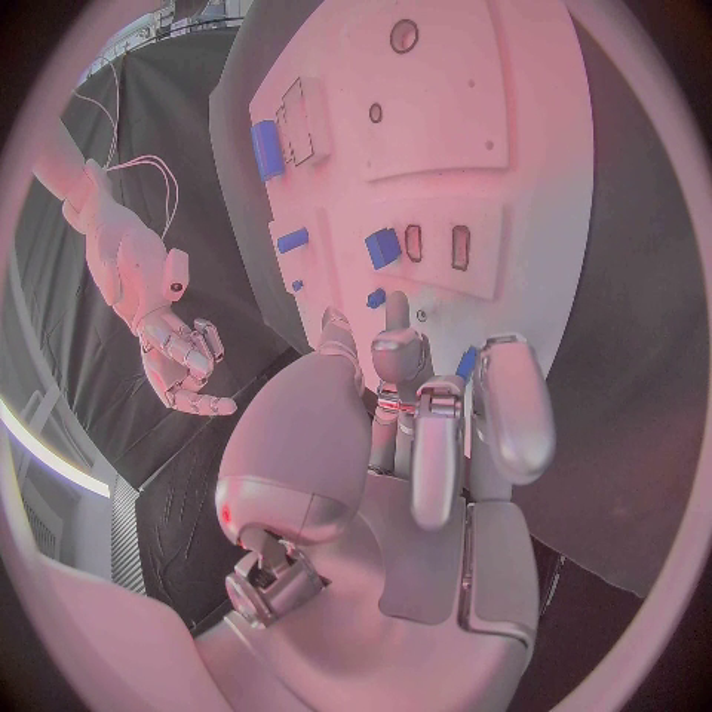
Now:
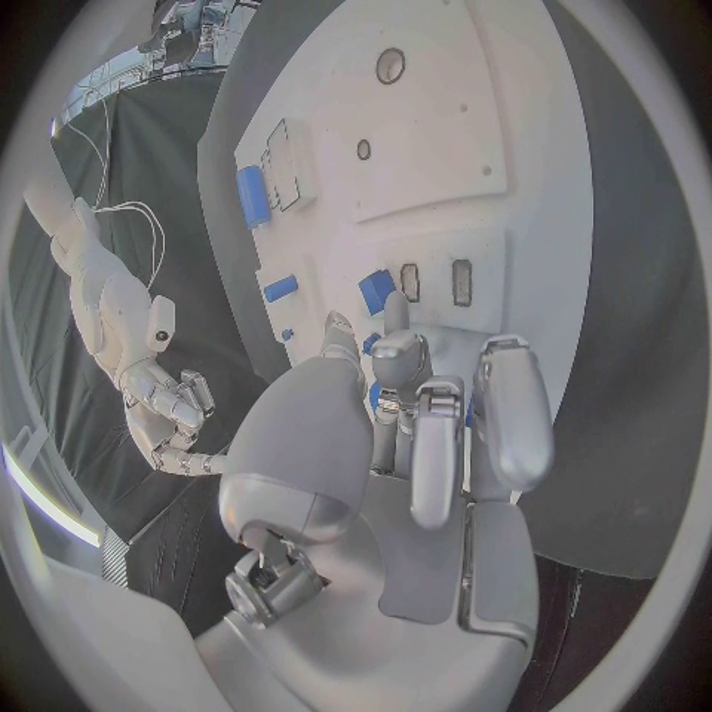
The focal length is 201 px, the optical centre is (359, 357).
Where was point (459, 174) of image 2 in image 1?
[463, 145]
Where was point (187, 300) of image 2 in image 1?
[200, 250]
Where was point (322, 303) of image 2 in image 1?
[332, 256]
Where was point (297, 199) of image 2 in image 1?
[311, 155]
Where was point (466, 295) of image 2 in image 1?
[464, 260]
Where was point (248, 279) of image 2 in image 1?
[260, 231]
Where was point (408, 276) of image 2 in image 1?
[412, 237]
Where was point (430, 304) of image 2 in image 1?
[431, 265]
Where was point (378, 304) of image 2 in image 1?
[382, 262]
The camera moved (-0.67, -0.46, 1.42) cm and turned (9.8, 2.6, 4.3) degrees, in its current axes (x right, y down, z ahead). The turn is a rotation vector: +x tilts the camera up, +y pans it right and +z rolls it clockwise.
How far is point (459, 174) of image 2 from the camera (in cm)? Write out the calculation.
Same point in image 1: (463, 145)
Lens distortion: too large to triangulate
Depth ≈ 8.8 cm
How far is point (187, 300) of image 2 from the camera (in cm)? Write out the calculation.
Same point in image 1: (200, 250)
Lens distortion: too large to triangulate
Depth ≈ 81.3 cm
